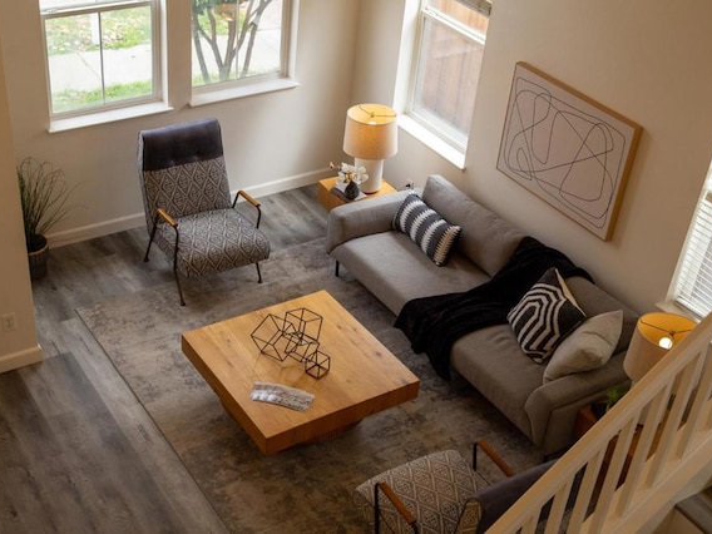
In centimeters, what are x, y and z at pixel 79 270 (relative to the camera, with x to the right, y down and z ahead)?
(-199, 2, 711)

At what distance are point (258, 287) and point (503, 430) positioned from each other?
6.89ft

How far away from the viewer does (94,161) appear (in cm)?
715

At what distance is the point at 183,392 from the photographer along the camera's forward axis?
6113mm

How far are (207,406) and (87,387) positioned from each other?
0.76 metres

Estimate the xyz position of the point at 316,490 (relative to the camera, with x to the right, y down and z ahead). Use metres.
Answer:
(-0.22, 1.25, 5.50)

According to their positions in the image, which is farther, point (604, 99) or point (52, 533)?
point (604, 99)

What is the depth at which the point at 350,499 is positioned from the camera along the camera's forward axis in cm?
547

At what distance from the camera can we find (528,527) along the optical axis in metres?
3.41

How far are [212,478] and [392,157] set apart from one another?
3.47 m

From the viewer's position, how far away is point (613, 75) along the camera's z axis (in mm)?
5926

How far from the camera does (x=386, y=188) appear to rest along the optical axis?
25.4ft

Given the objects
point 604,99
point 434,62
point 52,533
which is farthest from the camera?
point 434,62

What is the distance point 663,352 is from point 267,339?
2.30 meters

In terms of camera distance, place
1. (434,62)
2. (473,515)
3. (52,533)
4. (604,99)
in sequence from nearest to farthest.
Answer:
(473,515), (52,533), (604,99), (434,62)

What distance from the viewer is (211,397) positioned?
6.09 m

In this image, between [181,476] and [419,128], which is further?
[419,128]

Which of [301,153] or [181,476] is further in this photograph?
[301,153]

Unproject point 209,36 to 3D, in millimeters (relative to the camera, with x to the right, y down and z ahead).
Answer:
(-1091, -1718, 7359)

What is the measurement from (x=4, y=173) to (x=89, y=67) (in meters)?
1.69

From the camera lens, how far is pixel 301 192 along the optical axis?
8.36m

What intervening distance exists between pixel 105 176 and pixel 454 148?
262 cm

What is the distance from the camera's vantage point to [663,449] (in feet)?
11.3
